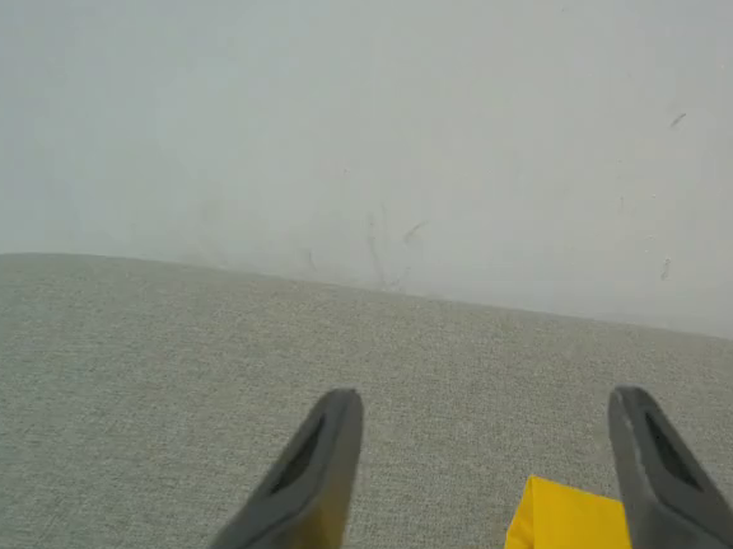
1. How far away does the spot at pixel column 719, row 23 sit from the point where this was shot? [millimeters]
roughly 428 millimeters
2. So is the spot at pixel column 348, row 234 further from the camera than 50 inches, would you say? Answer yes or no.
no
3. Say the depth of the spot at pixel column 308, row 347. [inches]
roughly 14.7 inches
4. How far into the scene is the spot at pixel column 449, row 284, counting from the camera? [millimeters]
roughly 586 millimeters
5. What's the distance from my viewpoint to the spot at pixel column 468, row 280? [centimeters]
roughly 58.0 centimeters
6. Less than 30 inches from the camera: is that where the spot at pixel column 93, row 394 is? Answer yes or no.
yes
